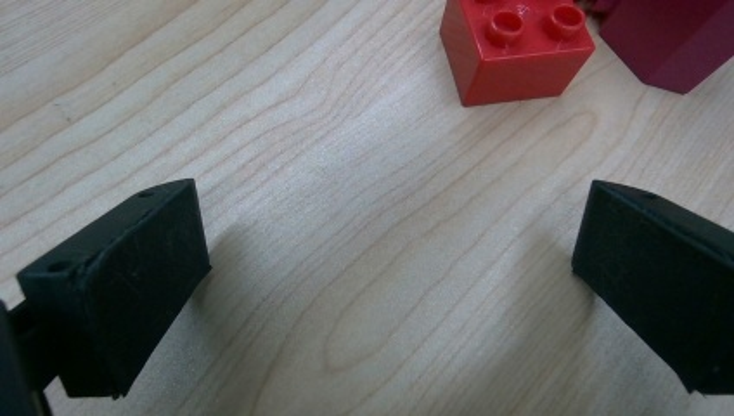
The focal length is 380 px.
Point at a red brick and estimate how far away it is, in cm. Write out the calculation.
Location: (516, 47)
Opposite edges: (445, 53), (592, 53)
Apparent span = 592 - 445 = 147 px
Actual span: about 4.1 cm
Distance from the camera = focal length * actual span / apparent span = 380 * 4.1 / 147 = 10.6 cm
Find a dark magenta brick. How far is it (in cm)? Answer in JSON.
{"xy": [665, 40], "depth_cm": 10.8}
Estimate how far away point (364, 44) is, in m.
0.123
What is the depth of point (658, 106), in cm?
11.6
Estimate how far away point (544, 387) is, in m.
0.087
